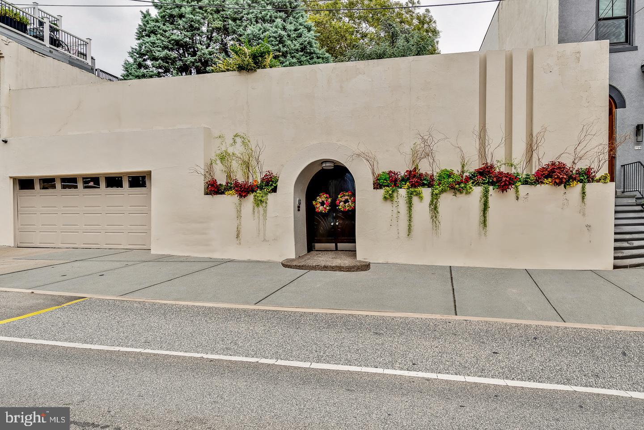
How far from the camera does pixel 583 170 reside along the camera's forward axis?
8.79 meters

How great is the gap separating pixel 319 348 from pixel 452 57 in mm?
8396

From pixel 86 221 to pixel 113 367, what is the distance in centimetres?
995

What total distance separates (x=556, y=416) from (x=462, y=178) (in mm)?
6785

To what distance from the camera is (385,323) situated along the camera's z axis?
5.42 metres

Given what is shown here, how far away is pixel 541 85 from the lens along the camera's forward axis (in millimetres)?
9594

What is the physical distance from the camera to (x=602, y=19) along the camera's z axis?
40.0 ft

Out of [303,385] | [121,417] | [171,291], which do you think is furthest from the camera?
[171,291]

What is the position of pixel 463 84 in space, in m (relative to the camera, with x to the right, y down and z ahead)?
(3.52, -3.24, 9.88)

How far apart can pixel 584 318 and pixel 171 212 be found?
9784 millimetres

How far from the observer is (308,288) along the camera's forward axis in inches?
288

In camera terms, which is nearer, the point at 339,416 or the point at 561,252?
the point at 339,416

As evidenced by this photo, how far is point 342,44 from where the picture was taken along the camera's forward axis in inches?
1061

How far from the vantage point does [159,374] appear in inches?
152

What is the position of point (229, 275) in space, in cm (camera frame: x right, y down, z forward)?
(-197, 129, 848)

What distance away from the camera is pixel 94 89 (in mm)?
12117

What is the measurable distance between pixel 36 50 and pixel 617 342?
22717 mm

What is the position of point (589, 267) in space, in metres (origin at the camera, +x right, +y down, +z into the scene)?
(5.81, 1.13, 8.62)

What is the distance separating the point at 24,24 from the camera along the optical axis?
17984 mm

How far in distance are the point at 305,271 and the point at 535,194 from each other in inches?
213

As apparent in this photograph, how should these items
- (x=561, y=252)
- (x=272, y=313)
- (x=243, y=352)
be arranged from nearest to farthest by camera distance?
(x=243, y=352), (x=272, y=313), (x=561, y=252)

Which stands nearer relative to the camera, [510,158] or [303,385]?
[303,385]

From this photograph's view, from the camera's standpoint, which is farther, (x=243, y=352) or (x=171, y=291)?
(x=171, y=291)
